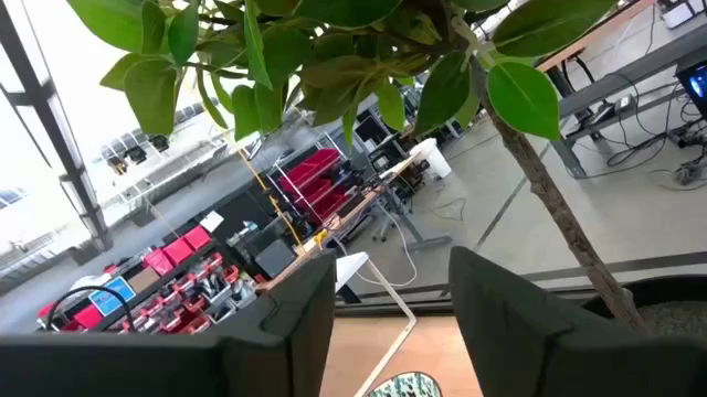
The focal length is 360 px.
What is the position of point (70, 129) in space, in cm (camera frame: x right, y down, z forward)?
(-177.6, -44.8, 220.9)

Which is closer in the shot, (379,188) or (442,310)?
(442,310)

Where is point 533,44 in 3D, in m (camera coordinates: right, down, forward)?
(0.070, -0.062, 0.140)

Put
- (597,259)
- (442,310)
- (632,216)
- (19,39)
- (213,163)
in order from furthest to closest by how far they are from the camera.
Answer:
(213,163) > (632,216) > (19,39) > (442,310) > (597,259)

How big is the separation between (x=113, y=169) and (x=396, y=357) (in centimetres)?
418.5

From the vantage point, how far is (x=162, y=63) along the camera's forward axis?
0.490 feet

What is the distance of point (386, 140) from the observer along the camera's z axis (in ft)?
15.397

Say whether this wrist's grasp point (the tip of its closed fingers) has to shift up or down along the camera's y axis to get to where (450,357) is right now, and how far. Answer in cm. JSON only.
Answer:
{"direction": "down", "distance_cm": 16.8}

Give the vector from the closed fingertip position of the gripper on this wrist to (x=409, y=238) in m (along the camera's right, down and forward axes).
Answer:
(0.536, 0.360, 3.509)

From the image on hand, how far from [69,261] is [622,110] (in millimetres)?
4996

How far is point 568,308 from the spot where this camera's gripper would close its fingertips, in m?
0.052

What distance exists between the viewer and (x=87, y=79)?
112.30 inches

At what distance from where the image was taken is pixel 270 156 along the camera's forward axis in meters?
4.491

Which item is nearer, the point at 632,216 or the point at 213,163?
the point at 632,216

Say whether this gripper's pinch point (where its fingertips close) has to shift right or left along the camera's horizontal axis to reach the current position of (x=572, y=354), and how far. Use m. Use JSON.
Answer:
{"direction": "right", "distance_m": 0.022}

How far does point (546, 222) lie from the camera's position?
7.501 feet

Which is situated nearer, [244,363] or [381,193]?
[244,363]

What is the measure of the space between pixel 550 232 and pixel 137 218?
4053 millimetres

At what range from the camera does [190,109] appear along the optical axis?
402.1cm

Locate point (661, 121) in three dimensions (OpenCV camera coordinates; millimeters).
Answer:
(2000, -520, 2316)

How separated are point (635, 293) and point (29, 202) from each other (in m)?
4.083

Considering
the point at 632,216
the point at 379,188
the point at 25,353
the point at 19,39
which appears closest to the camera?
the point at 25,353

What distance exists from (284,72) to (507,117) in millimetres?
93

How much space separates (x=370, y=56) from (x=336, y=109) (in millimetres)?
30

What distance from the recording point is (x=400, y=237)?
12.744ft

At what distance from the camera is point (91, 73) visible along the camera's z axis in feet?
9.267

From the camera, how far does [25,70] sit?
1626mm
